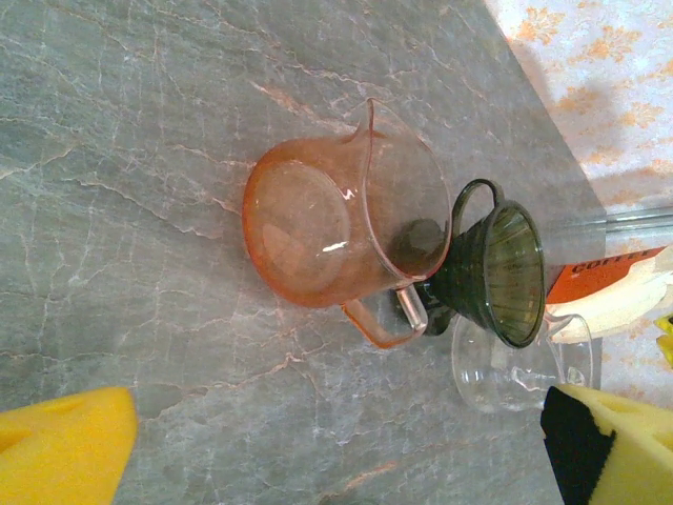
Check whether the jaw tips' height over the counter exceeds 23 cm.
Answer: No
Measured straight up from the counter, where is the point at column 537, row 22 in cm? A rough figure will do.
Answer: 4 cm
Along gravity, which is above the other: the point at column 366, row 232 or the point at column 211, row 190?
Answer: The point at column 366, row 232
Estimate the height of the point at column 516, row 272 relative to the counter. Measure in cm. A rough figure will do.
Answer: 7 cm
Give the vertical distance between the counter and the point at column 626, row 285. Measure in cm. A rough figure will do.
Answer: 10 cm
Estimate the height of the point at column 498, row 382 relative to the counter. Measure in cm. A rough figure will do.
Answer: 2 cm
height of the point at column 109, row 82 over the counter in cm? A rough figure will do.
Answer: 0 cm
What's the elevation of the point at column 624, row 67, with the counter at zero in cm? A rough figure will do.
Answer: 10 cm
